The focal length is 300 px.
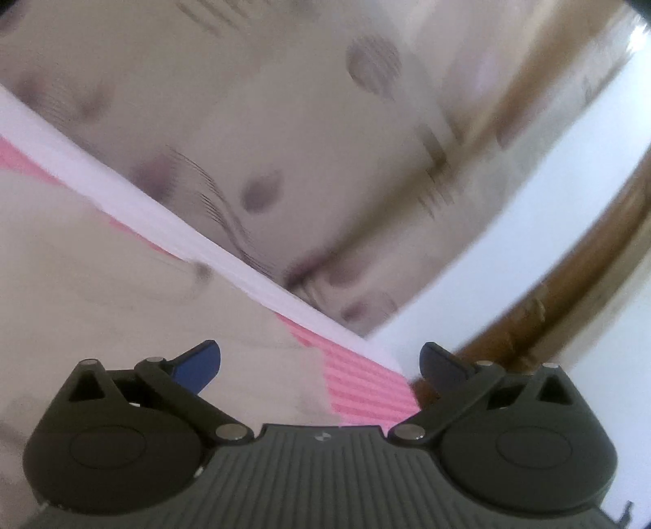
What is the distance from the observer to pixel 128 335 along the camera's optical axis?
0.197 metres

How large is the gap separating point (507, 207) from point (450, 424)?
2.013 ft

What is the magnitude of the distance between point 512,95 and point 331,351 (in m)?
0.516

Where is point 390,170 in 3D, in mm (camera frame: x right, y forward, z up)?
(104, 433, 151)

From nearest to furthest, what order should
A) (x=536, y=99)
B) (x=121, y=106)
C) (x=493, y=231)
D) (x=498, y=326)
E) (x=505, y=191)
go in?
(x=121, y=106), (x=536, y=99), (x=505, y=191), (x=493, y=231), (x=498, y=326)

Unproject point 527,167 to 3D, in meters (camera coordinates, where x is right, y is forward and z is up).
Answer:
(0.388, 0.448, 0.192)

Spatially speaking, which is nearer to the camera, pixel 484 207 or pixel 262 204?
pixel 262 204

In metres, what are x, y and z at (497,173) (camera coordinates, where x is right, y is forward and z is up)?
(0.305, 0.442, 0.168)

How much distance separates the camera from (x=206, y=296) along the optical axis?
31.7 cm

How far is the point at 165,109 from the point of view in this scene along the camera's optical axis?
29.3cm

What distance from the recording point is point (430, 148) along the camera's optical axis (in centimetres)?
41.7

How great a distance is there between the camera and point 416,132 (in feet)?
1.300

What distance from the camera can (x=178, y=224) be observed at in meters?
0.374

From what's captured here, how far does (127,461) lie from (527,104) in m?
0.584

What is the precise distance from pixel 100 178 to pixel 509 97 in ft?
1.971

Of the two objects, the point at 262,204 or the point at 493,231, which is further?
the point at 493,231

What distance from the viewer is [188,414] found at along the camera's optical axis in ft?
0.213

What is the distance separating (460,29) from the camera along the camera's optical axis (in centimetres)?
29.1

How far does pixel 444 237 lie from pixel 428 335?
1.160 feet

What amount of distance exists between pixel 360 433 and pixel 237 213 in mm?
405

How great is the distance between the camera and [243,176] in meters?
0.390

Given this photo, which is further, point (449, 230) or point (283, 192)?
point (449, 230)

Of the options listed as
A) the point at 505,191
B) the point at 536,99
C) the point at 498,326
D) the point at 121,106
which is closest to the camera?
the point at 121,106
